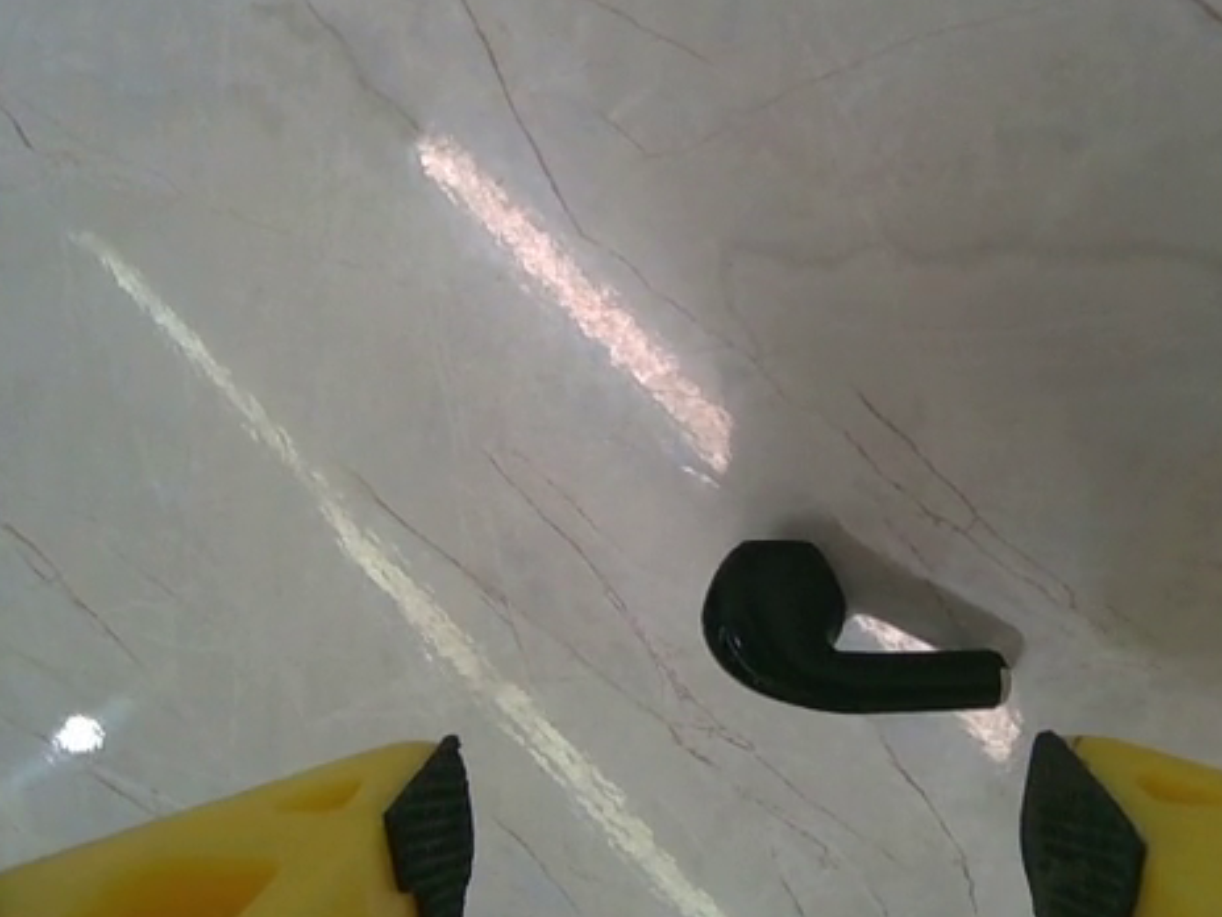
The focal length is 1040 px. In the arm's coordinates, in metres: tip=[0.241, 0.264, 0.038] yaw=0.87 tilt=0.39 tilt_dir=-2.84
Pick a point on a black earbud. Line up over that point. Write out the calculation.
Black earbud: pixel (778, 599)
Going straight down, the gripper lands at: (797, 698)
Gap right in the picture ~ -0.003 m
Gap up in the picture ~ 0.009 m
Picture right, in the arm's axes = (cos(yaw), sin(yaw)) = (cos(0.87), sin(0.87)) = (0.645, 0.764)
Picture up, in the arm's axes = (-sin(yaw), cos(yaw)) = (-0.764, 0.645)
Move = gap right * picture right + gap up * picture up = -0.003 * (0.645, 0.764) + 0.009 * (-0.764, 0.645) = (-0.009, 0.004) m
Goal = tip + move = (0.241, 0.264) + (-0.009, 0.004) = (0.232, 0.268) m
Length of the move = sqrt((-0.009)**2 + 0.004**2) = 0.010 m
Lined up already (within 0.02 m)? 0.010 < 0.02, so yes
